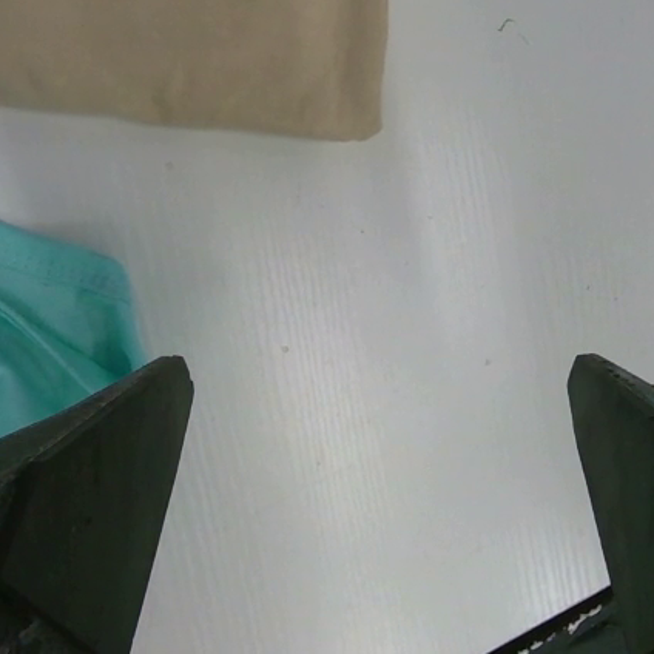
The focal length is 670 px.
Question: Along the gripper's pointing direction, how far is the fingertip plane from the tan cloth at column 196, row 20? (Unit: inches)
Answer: 5.5 in

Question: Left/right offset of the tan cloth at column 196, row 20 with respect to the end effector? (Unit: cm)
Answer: left 6.4 cm

